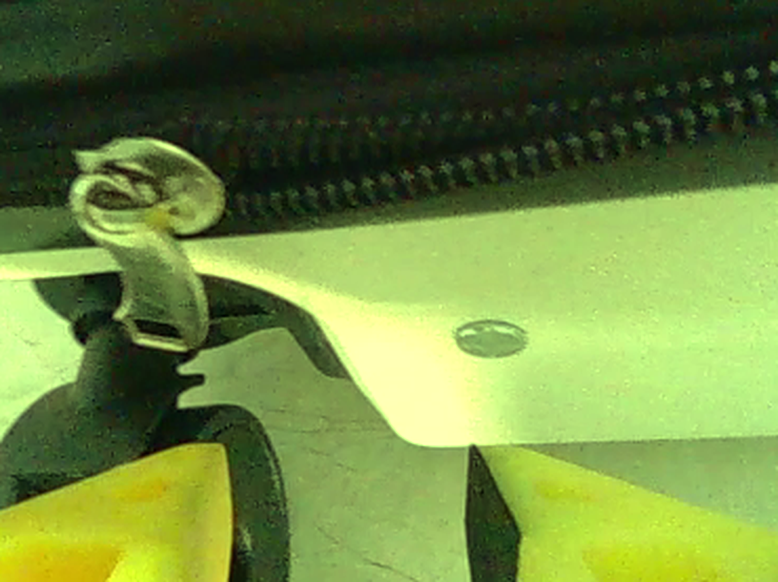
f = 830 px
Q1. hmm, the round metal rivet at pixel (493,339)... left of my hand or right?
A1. Right

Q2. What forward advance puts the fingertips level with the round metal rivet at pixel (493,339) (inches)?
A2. 1.1 inches

